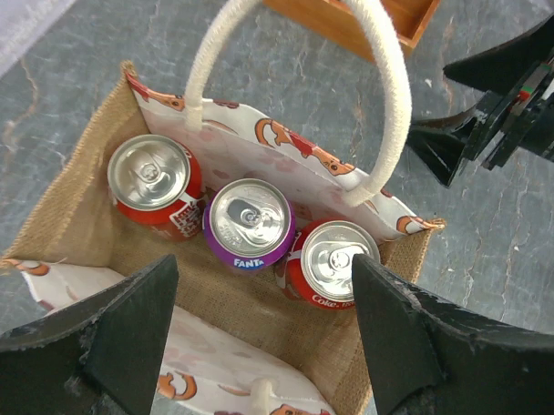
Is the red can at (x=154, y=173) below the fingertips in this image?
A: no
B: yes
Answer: A
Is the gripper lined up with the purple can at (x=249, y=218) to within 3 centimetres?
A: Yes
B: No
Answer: B
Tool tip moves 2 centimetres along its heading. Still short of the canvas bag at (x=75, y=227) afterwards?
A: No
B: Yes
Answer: B
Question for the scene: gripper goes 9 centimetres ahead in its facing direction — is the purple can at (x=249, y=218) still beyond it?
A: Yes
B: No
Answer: B
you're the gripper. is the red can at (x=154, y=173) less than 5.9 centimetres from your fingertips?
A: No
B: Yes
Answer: A
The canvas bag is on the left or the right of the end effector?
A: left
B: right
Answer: A
